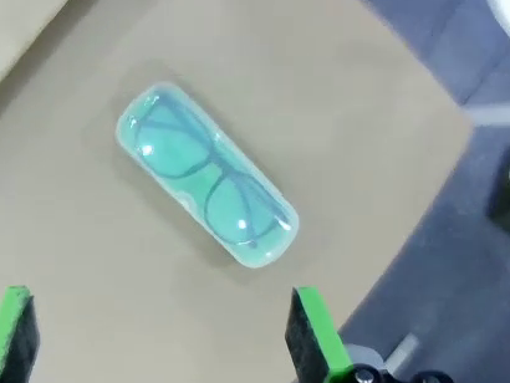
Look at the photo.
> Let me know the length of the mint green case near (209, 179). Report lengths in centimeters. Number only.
16.1
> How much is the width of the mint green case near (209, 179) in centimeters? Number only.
5.9
